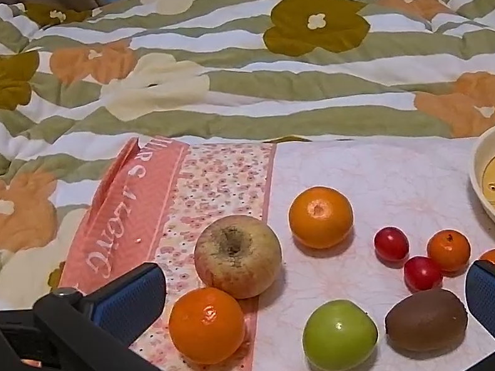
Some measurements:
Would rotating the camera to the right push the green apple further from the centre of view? no
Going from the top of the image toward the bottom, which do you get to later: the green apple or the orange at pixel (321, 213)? the green apple
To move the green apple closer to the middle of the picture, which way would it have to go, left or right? left
